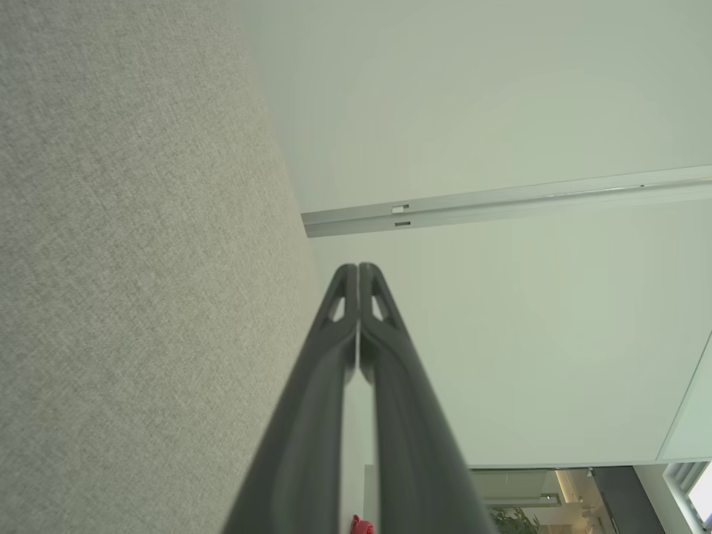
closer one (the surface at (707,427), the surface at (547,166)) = surface at (547,166)
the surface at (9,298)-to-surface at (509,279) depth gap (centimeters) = 71.3
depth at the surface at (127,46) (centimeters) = 17.5
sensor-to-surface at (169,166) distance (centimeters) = 20.0
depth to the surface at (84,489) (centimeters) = 14.1
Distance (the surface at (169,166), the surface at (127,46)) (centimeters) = 6.3
